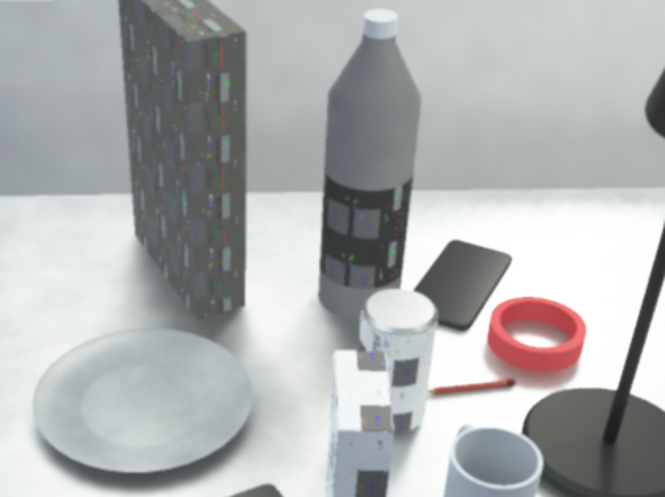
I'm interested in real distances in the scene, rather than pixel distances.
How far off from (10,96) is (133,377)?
0.54 metres

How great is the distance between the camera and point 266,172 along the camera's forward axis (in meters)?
1.51

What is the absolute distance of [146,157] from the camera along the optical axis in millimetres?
1153

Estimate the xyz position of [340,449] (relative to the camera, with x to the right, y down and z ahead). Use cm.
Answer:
(0.6, 14.2, 76.8)

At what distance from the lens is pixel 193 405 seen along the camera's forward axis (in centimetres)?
101.2

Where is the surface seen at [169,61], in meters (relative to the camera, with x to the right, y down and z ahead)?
(-0.151, -0.173, 1.019)

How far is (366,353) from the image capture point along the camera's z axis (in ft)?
2.73

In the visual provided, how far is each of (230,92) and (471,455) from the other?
0.40 metres

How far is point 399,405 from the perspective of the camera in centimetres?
97.7

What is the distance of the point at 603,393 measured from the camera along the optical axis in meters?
1.04

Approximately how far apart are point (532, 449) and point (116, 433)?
0.37 m

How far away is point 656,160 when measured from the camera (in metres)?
1.55

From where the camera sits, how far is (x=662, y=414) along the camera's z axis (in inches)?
40.01

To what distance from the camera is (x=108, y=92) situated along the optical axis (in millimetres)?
1420

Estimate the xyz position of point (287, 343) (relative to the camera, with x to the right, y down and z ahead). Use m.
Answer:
(-0.046, 0.096, 1.107)

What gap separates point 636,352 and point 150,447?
0.42 metres
